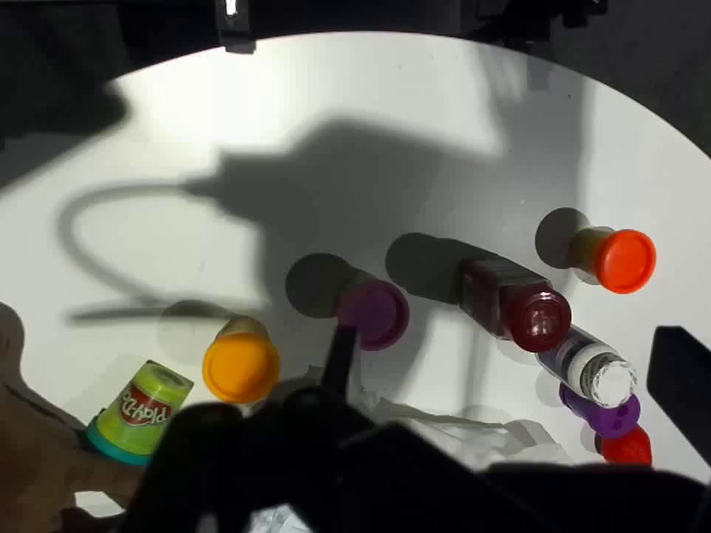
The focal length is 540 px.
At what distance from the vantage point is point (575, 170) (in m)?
0.435

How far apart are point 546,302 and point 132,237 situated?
285 millimetres

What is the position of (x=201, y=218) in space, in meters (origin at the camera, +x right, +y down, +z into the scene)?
(-0.109, -0.034, 0.398)

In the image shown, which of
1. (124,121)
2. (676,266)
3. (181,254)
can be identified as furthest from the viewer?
(676,266)

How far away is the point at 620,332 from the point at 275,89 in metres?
0.362

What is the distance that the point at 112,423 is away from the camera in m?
0.387

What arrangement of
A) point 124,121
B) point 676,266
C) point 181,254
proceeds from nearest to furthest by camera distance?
1. point 124,121
2. point 181,254
3. point 676,266

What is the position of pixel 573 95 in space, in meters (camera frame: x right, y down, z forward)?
(0.173, -0.137, 0.419)

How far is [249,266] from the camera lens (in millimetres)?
411

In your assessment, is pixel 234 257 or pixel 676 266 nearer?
pixel 234 257

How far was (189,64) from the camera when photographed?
0.374m

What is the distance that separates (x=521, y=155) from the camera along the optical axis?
1.393ft

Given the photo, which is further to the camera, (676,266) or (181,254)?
(676,266)

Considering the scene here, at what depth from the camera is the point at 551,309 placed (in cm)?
34.0

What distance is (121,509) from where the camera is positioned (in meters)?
0.443

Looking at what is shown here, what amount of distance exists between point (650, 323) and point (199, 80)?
43.1cm

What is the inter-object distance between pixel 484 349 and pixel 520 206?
0.415 feet

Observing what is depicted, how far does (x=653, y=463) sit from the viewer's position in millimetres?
523

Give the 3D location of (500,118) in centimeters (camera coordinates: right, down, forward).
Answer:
(11.3, -11.6, 41.5)

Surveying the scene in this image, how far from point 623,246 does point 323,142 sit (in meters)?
0.241

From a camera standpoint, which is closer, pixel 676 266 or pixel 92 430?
pixel 92 430

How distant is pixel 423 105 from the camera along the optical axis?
404 millimetres

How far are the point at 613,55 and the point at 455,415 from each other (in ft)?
3.701
